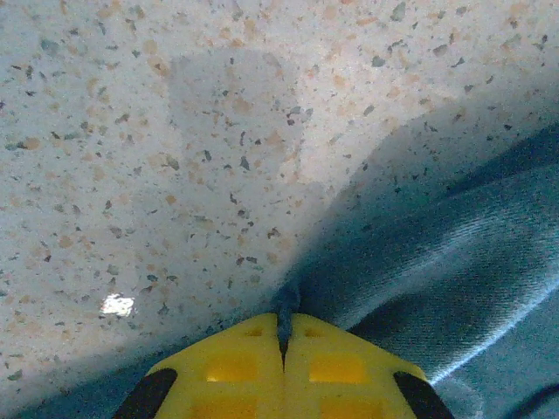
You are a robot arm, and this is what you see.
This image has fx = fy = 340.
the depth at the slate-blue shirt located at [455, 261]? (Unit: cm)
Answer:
8.8 cm
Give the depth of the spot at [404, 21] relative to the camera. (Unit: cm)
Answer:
7.9 cm
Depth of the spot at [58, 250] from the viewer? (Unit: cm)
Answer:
8.4 cm
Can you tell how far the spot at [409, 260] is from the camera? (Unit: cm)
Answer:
8.7 cm
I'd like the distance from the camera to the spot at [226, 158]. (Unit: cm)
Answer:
8.3 cm
